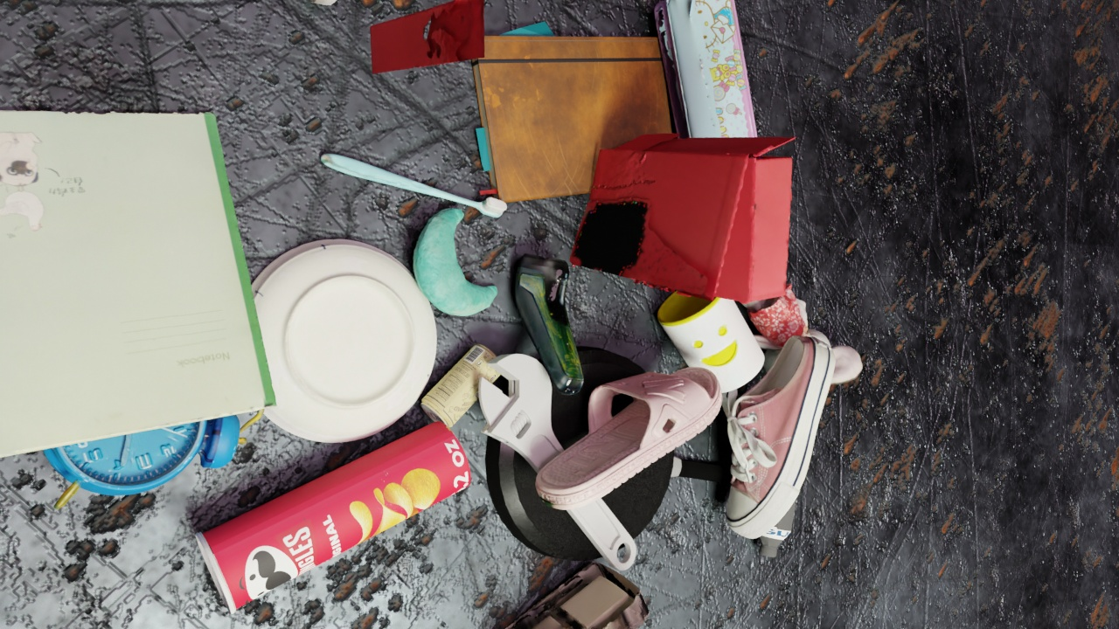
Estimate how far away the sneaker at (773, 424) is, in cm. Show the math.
Edges: (795, 336), (741, 536)
Physical span parallel to the image plane ≈ 23.2 cm
Apparent span = √((795 − 741)² + (536 − 336)²) = 207 px
Focal length ≈ 800 px
Distance from the camera = focal length × physical span ÷ apparent span = 800 × 23.2 ÷ 207 = 89.7 cm
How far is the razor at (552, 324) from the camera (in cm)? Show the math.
Edges: (537, 256), (556, 390)
Physical span parallel to the image plane ≈ 13.1 cm
Apparent span = √((556 − 537)² + (390 − 256)²) = 135 px
Distance from the camera = focal length × physical span ÷ apparent span = 800 × 13.1 ÷ 135 = 77.6 cm
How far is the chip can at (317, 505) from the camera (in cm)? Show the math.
Edges: (211, 576), (464, 450)
Physical span parallel to the image plane ≈ 24.2 cm
Apparent span = √((464 − 211)² + (576 − 450)²) = 283 px
Distance from the camera = focal length × physical span ÷ apparent span = 800 × 24.2 ÷ 283 = 68.4 cm
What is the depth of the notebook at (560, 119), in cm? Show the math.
Edges: (480, 119), (671, 119)
Physical span parallel to the image plane ≈ 20.0 cm
Apparent span = 671 − 480 = 191 px
Distance from the camera = focal length × physical span ÷ apparent span = 800 × 20.0 ÷ 191 = 83.8 cm
